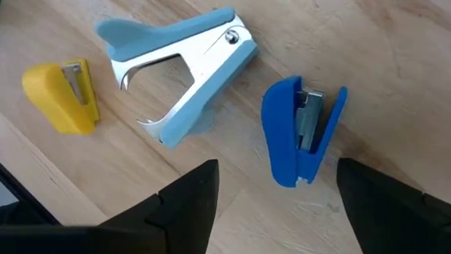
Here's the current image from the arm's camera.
Which lateral direction increases the gripper's distance from the small yellow stapler located at (57, 85)?
right
Compared with the small yellow stapler located at (57, 85), is the small blue stapler located at (291, 106) on the right or the left in the picture?
right
Down or up — which way should the gripper shift in the frame to approach the small yellow stapler located at (57, 85)?
up
Considering only vertical motion in the image, which direction moves the gripper toward the small blue stapler located at (291, 106)?
up
